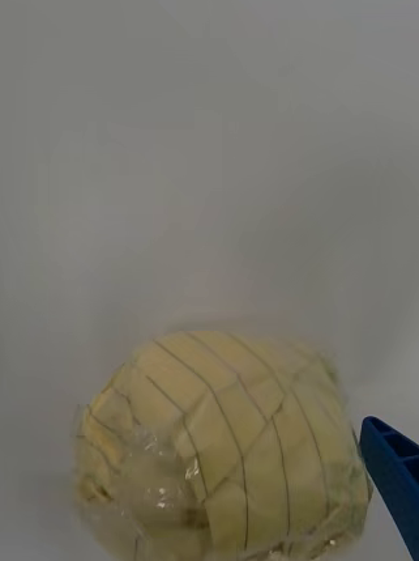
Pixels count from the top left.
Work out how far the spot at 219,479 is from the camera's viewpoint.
0.099 metres
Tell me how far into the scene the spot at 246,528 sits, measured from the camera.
0.099 metres
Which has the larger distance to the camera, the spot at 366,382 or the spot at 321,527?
The spot at 366,382
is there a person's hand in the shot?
no, none visible
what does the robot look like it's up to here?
probably reaching to grab the wrapped bundle
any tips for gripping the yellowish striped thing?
grip gently, the clear plastic may slip or tear
